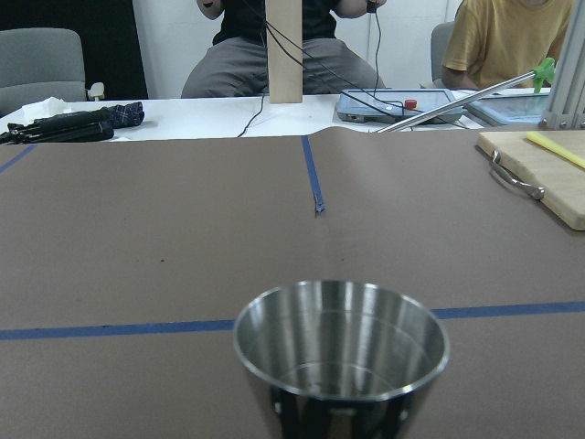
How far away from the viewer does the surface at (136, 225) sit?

0.423 m

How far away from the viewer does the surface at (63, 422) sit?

0.236 m

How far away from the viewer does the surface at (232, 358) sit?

0.274 m

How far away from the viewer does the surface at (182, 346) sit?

0.283 m

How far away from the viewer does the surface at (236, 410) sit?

0.241 m

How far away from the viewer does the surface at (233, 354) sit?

0.276 m

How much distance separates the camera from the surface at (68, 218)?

0.439 m

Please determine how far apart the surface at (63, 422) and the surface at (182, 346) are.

0.078 m

